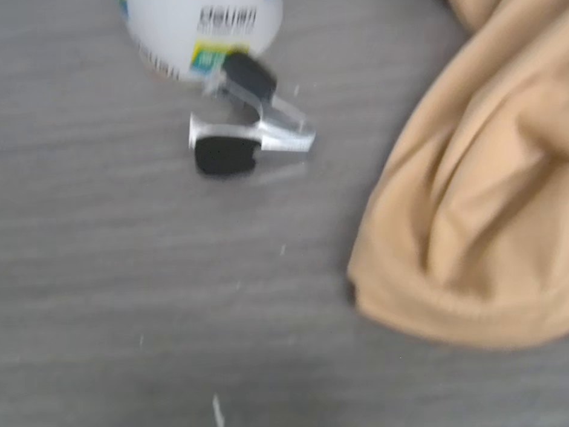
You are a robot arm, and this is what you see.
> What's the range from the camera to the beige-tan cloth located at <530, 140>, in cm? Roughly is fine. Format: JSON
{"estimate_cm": 16}
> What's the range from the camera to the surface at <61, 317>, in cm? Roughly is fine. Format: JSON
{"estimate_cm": 16}
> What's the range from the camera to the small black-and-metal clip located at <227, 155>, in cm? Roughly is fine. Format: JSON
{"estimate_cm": 18}
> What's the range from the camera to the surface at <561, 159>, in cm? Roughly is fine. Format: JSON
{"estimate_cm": 16}
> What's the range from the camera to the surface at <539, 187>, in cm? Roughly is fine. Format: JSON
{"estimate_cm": 16}
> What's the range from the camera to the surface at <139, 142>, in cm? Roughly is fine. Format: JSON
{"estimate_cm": 20}
